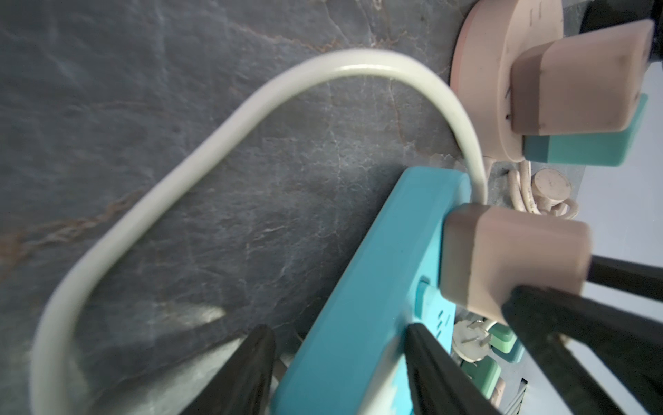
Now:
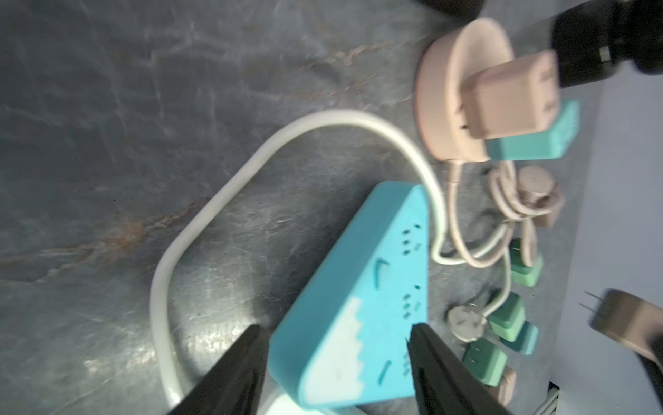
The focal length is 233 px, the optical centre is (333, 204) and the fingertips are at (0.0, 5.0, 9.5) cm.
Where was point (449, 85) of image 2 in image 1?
[503, 57]
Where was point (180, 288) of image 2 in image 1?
[101, 337]
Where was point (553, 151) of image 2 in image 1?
[623, 157]
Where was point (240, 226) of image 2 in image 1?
[207, 238]
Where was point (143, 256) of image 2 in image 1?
[23, 293]
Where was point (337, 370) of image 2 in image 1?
out of view
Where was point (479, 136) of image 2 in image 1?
[524, 131]
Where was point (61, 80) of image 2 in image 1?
out of view
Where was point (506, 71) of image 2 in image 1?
[590, 43]
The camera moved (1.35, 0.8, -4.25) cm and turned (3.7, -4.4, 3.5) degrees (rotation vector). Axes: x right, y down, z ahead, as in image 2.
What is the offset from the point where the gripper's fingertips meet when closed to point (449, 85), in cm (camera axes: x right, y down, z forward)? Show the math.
In image 1: (503, 57)
Lens distortion: small
Without the rotation = (503, 57) rotated by (-3.7, 4.4, -3.5) degrees = (515, 59)
Parallax in x = 515 - 449 = 66 px
Pixels from centre = 515 - 333 = 182 px
Depth = (focal length * move right - pixels from centre * move ahead) / parallax = (233 * 1.35 - 182 * (-4.25)) / 66 = (314.55 - (-773.5)) / 66 = 1088.05 / 66 = 16.5 cm
Right of the camera ~ 8.2 cm
Down from the camera ~ -7.9 cm
From the fingertips = (right, down, depth) - fingertips = (8.2, -7.9, 16.5) - (0.0, 5.0, 9.5) = (8.2, -12.9, 7.0) cm
Would closing now pinch that exact spot? no
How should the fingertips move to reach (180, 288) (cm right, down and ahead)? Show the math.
In image 1: (101, 337)
Lens distortion: small
Without the rotation = (101, 337) rotated by (-3.7, 4.4, -3.5) degrees = (134, 361)
Parallax in y = 361 - 288 = 73 px
Pixels from centre = 361 - 204 = 157 px
Depth = (focal length * move down - pixels from centre * move ahead) / parallax = (233 * 0.8 - 157 * (-4.25)) / 73 = (186.4 - (-667.25)) / 73 = 853.65 / 73 = 11.7 cm
Right of the camera ~ -7.7 cm
Down from the camera ~ 4.0 cm
From the fingertips = (right, down, depth) - fingertips = (-7.7, 4.0, 11.7) - (0.0, 5.0, 9.5) = (-7.7, -1.0, 2.2) cm
Would closing now pinch that exact spot? no
